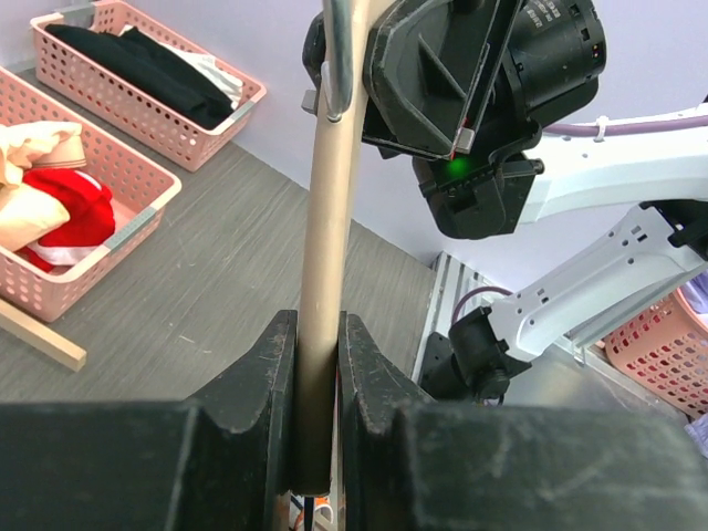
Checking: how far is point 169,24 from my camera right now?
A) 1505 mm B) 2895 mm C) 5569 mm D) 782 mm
D)
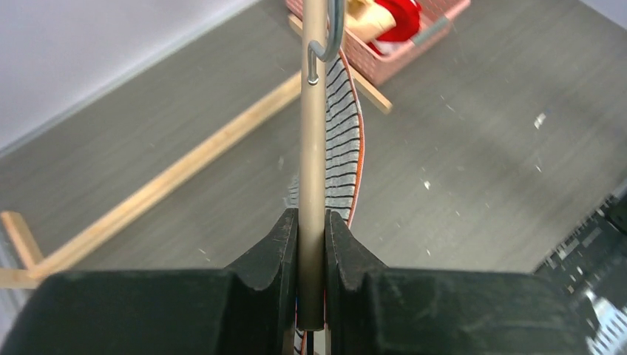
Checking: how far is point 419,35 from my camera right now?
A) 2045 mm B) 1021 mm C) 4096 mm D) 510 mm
D)
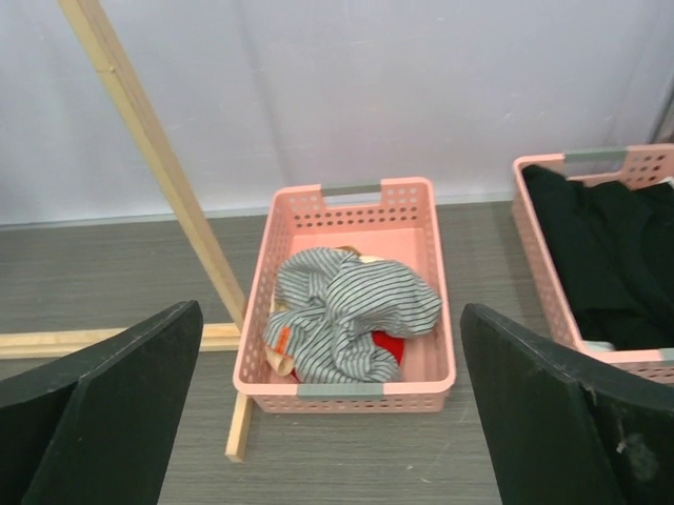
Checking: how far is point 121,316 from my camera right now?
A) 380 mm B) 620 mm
B)
